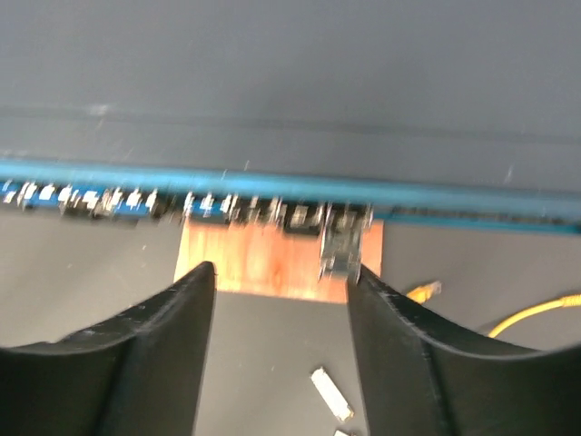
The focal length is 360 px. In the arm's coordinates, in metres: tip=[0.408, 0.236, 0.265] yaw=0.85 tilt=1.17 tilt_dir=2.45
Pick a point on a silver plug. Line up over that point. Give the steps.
Silver plug: pixel (339, 246)
Where the gripper would land: (297, 305)
Gap right in the picture ≈ 0.021 m
Gap up in the picture ≈ 0.001 m
Picture right, in the arm's axes = (cos(yaw), sin(yaw)) = (cos(0.85), sin(0.85)) = (0.660, 0.751)
Picture up, in the arm's axes = (-sin(yaw), cos(yaw)) = (-0.751, 0.660)
Move = gap right × picture right + gap up × picture up = 0.021 × (0.660, 0.751) + 0.001 × (-0.751, 0.660) = (0.013, 0.016) m
Goal = tip + move = (0.408, 0.236) + (0.013, 0.016) = (0.421, 0.252) m
Distance to move = √(0.013² + 0.016²) = 0.021 m
Lined up before the move (within 0.02 m)? 0.021 ≥ 0.02, so no
